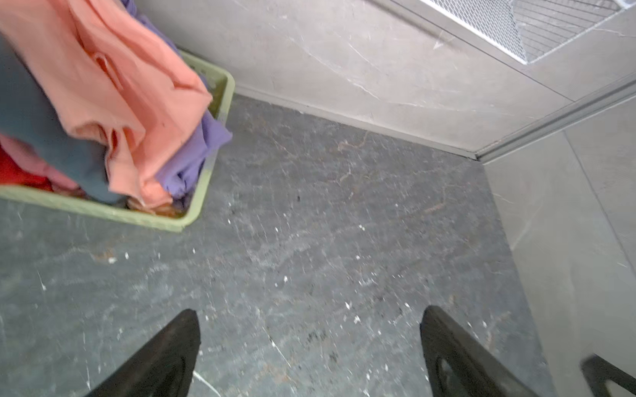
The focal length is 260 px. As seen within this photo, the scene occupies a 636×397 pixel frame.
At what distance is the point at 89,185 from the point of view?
0.23 metres

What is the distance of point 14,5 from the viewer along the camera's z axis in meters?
0.17

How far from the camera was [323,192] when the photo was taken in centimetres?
46.4

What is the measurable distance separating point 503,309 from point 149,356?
71.5 cm

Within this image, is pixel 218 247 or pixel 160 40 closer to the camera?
pixel 160 40

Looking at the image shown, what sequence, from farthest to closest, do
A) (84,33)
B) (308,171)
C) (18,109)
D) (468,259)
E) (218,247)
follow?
(468,259) → (308,171) → (218,247) → (84,33) → (18,109)

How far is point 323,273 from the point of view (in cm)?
41.5

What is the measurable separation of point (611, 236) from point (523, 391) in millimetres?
773

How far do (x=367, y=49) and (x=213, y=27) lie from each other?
0.849ft

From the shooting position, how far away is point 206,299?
330 mm

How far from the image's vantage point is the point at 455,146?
730 mm

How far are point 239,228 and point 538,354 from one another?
697 millimetres

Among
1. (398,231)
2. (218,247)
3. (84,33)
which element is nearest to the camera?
(84,33)

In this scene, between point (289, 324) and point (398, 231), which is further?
point (398, 231)

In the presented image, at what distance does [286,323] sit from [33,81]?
1.134 ft

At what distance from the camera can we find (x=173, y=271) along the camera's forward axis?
0.32 m

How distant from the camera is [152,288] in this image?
30.7 cm

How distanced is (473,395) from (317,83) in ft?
1.65

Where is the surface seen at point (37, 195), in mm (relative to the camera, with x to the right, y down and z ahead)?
(-258, -3, 229)

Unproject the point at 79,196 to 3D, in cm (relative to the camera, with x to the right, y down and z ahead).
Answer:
(-23.5, -0.2, 24.6)

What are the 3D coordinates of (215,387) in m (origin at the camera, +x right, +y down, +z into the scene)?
(-0.120, 0.205, 0.309)

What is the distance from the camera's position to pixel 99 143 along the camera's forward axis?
0.699 feet

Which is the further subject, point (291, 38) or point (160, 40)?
point (291, 38)
